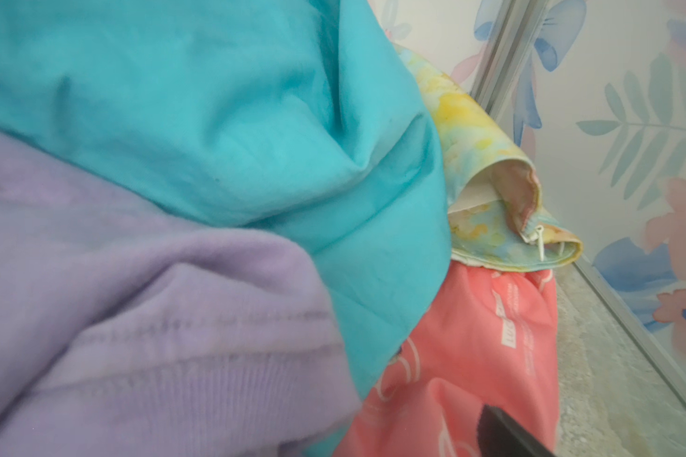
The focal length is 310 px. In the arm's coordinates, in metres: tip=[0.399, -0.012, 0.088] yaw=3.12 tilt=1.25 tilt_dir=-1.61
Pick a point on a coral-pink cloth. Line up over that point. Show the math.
Coral-pink cloth: at (465, 353)
Where the gripper would land: (322, 455)
Gap right in the image: about 0.062 m
Gap up in the image: about 0.034 m
Image right, in the arm's axes = (cos(yaw), sin(yaw)) = (cos(3.12), sin(3.12)) = (-1.000, 0.022)
Image up, in the arm's axes = (-sin(yaw), cos(yaw)) = (-0.022, -1.000)
Move = gap right * image right + gap up * image up = 0.062 * (-1.000, 0.022) + 0.034 * (-0.022, -1.000) = (-0.063, -0.033) m
Goal = tip + move = (0.399, -0.012) + (-0.063, -0.033) = (0.336, -0.045) m
Distance to move = sqrt((-0.063)^2 + (-0.033)^2) = 0.071 m
Lined up to begin with (within 0.02 m)? 0.071 >= 0.02, so no
